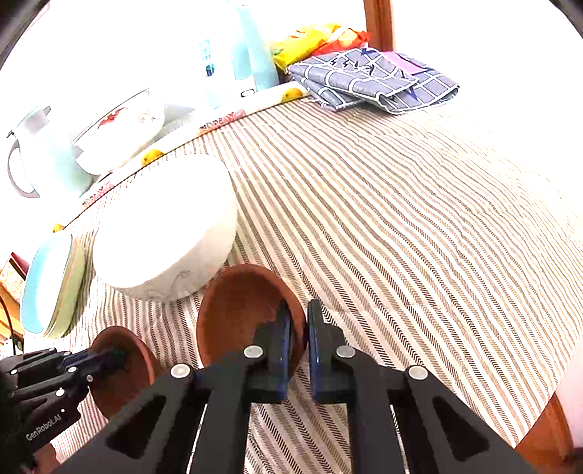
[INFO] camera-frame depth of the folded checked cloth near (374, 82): 0.270m
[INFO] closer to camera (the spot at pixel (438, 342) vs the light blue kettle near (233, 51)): the spot at pixel (438, 342)
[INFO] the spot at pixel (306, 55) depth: 0.376m
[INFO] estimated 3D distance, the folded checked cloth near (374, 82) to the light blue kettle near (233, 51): 0.207m
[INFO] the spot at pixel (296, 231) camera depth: 0.185m
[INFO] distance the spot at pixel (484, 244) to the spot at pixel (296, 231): 0.162m
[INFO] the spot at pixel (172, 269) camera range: 0.112m
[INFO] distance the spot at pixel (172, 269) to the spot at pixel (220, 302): 0.034m
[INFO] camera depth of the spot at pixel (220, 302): 0.127m
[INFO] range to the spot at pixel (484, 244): 0.146m
